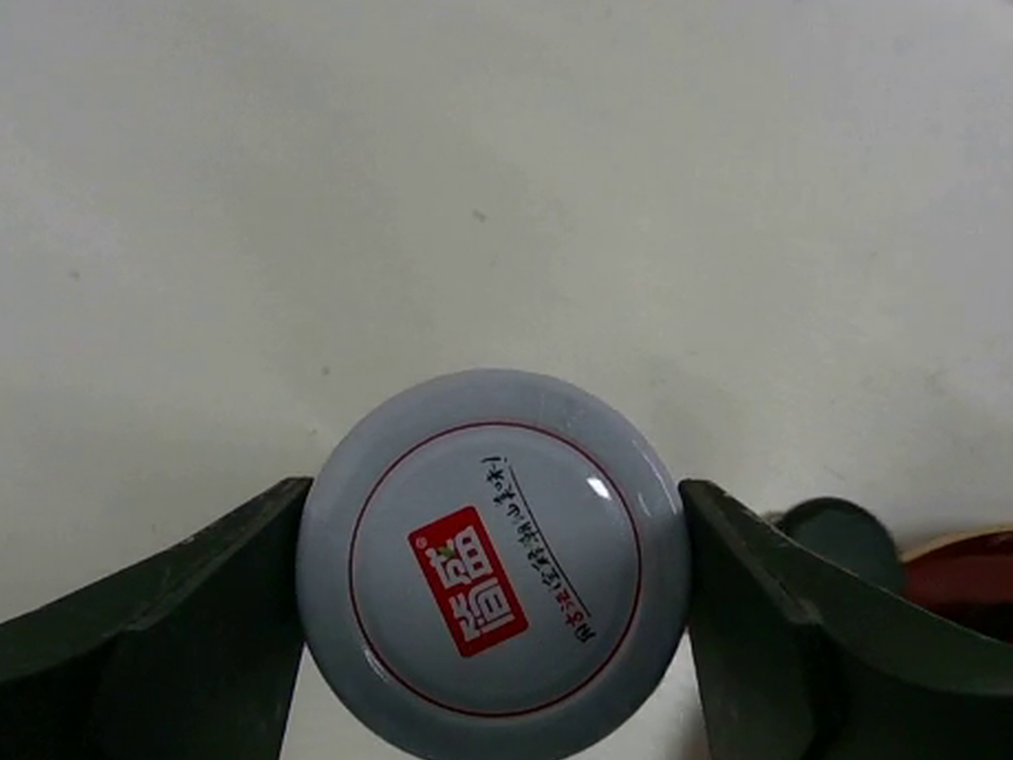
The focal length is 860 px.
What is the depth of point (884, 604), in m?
0.089
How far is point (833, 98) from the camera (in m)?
0.397
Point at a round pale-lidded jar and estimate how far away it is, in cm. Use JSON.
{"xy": [498, 571], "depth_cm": 13.0}
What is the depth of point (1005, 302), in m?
0.388
